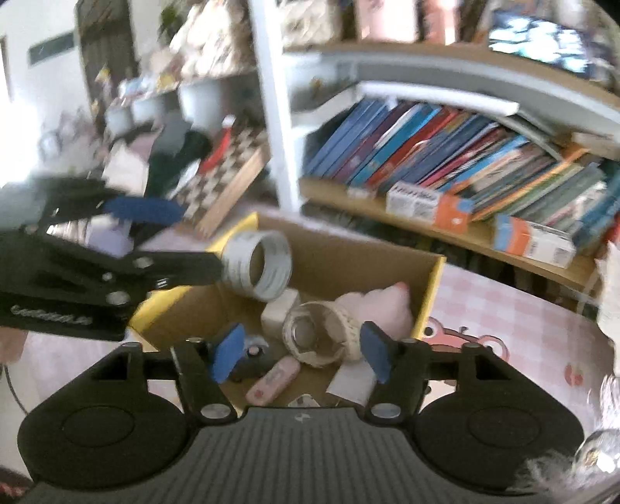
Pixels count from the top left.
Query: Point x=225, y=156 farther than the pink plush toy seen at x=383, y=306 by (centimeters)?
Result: 31.6
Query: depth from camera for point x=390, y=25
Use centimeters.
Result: 28.1
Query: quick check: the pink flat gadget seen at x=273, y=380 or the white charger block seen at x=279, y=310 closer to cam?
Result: pink flat gadget
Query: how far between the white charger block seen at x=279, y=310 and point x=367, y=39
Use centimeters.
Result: 39.5
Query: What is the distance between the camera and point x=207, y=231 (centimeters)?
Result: 54.0
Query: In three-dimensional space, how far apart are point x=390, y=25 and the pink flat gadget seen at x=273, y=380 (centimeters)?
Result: 46.7
